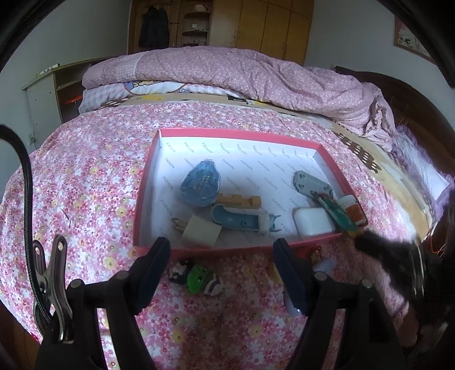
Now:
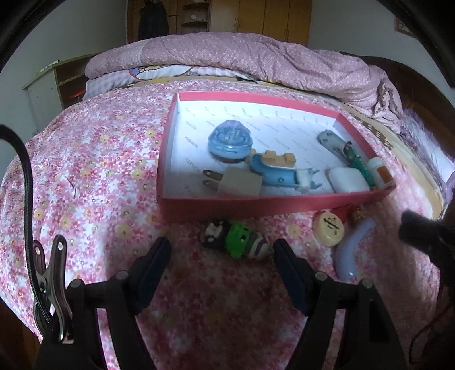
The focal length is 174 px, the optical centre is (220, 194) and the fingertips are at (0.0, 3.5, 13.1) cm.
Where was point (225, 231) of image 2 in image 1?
[188, 270]
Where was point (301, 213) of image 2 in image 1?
[258, 254]
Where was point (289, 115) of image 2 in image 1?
[268, 148]
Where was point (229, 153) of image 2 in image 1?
[196, 202]
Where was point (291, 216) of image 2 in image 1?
[249, 256]
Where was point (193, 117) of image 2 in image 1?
[173, 153]
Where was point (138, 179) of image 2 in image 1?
[121, 216]
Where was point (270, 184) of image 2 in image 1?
[231, 228]
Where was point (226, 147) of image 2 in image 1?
[193, 197]
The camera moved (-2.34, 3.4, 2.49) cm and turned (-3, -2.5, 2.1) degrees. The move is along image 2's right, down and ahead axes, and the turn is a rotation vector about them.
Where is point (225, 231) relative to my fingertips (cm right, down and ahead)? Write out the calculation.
Same point in image 1: (188, 270)
Lens distortion: too large to triangulate
Depth by eye ≈ 11.9 cm
Right of the camera = (x − centre x) × depth ÷ focal length = (225 − 220) × 11.9 ÷ 174 = 0.3 cm
Down from the camera = (y − centre y) × depth ÷ focal length = (231 − 194) × 11.9 ÷ 174 = 2.5 cm
Offset = (right, down, depth) − fingertips = (0.3, 2.5, 11.9) − (0.0, 3.5, 13.1) = (0.3, -1.0, -1.2) cm
If I closed now, would that point be between the fingertips? maybe
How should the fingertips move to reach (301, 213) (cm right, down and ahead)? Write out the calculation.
Same point in image 1: (258, 254)
Lens distortion: too large to triangulate
Depth by eye ≈ 14.3 cm
Right of the camera ≈ 7.3 cm
Down from the camera ≈ 1.7 cm
Offset = (right, down, depth) − fingertips = (7.3, 1.7, 14.3) − (0.0, 3.5, 13.1) = (7.3, -1.8, 1.2) cm
If I closed now, would that point be between the fingertips? no
